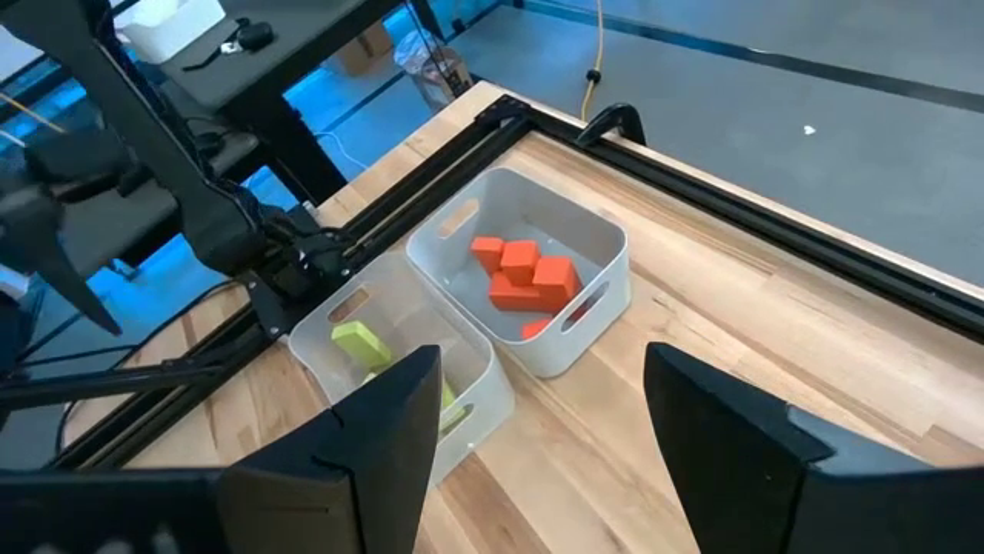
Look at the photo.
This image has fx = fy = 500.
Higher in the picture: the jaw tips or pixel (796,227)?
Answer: Pixel (796,227)
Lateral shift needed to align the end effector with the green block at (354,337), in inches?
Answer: 6.2 inches to the left
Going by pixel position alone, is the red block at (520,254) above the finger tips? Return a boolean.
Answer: True
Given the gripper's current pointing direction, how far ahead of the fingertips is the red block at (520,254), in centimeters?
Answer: 35.1 centimeters
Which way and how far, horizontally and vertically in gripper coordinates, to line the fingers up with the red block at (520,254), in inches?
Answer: 0.2 inches to the right, 3.5 inches down
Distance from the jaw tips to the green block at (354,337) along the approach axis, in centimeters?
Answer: 34.1 centimeters
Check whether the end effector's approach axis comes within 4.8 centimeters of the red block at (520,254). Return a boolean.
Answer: False
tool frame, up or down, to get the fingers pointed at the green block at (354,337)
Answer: Down
